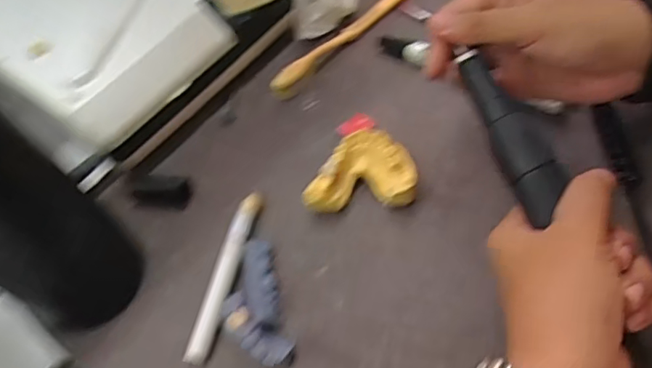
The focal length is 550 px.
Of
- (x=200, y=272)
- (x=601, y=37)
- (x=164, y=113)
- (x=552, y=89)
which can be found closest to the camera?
(x=601, y=37)

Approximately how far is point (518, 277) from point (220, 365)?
17.0 centimetres

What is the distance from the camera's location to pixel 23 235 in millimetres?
277

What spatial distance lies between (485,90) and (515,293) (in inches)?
4.23

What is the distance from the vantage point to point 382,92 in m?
0.41

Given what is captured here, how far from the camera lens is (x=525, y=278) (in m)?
0.23

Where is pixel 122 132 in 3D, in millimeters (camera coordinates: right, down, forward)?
(-135, -34, 378)

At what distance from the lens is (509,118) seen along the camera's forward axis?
0.28m

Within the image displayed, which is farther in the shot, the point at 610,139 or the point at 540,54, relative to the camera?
the point at 610,139

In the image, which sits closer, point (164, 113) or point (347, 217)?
point (347, 217)

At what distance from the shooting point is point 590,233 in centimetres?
23.0

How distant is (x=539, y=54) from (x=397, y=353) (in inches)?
7.01

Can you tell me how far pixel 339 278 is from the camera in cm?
33.3

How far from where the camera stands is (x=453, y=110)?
37.4 centimetres

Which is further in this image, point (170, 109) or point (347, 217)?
point (170, 109)

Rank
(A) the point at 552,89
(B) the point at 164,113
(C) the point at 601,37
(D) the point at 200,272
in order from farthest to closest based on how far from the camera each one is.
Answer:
(B) the point at 164,113
(D) the point at 200,272
(A) the point at 552,89
(C) the point at 601,37

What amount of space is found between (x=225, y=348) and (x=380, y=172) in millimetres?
139

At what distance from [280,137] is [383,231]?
0.11m

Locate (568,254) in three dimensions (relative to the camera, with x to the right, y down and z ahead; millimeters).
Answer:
(103, 30, 229)

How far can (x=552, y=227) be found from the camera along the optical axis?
24.4cm

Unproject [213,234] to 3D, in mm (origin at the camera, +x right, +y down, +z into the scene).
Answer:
(-72, 33, 363)

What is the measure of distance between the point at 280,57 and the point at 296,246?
166 mm

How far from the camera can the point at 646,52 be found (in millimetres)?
281
